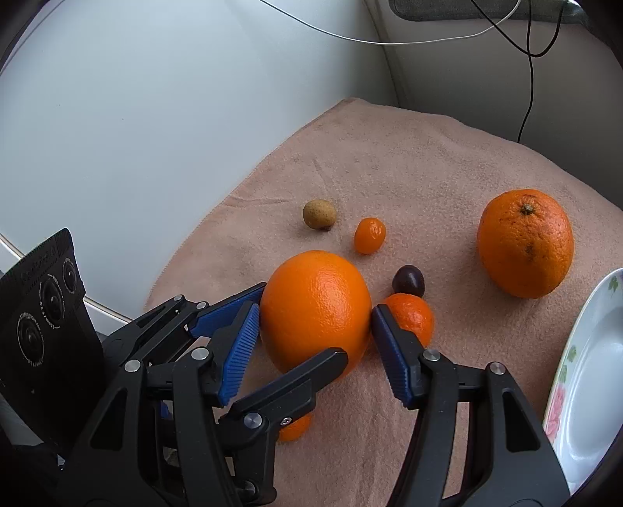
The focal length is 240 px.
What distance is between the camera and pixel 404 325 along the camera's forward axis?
0.389ft

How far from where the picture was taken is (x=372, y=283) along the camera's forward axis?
0.572 ft

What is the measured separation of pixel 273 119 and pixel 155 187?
0.174 meters

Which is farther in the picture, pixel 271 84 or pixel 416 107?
pixel 416 107

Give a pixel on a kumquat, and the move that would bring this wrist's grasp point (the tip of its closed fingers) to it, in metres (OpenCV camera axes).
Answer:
(370,235), offset (0.042, -0.045, 0.046)

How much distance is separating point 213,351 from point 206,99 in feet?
0.858

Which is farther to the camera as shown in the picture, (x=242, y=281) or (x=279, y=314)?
(x=242, y=281)

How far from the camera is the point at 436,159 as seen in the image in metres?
0.205

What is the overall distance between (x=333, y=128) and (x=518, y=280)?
0.927 feet

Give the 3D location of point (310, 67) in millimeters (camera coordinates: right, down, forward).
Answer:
(-3, -254, 273)

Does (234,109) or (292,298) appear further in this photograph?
(234,109)

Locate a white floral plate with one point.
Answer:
(584, 390)

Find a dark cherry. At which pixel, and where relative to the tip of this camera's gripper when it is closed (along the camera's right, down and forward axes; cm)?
[408,280], offset (6.1, -1.5, 1.7)

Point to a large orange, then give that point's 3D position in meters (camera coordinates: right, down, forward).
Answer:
(315, 308), at (0.001, 0.028, 0.106)

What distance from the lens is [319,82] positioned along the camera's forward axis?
0.295 meters

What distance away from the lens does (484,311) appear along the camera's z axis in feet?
0.415

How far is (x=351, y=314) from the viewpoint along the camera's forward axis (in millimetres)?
108

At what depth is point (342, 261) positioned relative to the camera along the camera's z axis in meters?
0.126

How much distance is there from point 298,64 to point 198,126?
0.525 feet

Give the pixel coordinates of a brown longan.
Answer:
(319, 213)

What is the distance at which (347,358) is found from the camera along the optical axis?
97mm

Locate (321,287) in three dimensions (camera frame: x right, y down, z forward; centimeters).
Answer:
(0.4, 1.9, 11.1)
